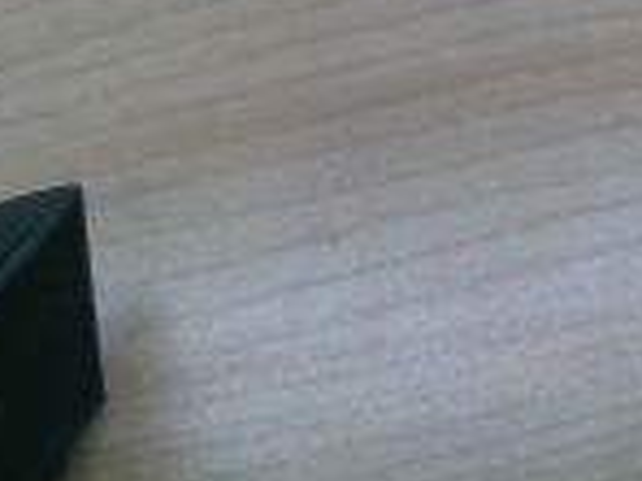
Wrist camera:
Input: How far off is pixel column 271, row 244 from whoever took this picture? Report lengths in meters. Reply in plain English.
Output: Relative to the camera, pixel column 271, row 244 sits at a depth of 0.109 meters.
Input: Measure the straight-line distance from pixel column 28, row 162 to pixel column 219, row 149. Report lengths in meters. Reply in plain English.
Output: A straight line from pixel column 28, row 162 to pixel column 219, row 149 would be 0.023 meters long.
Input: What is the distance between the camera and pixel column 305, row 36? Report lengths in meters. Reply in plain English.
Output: The range from the camera to pixel column 305, row 36 is 0.120 meters.
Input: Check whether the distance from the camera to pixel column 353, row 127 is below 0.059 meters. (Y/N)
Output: N
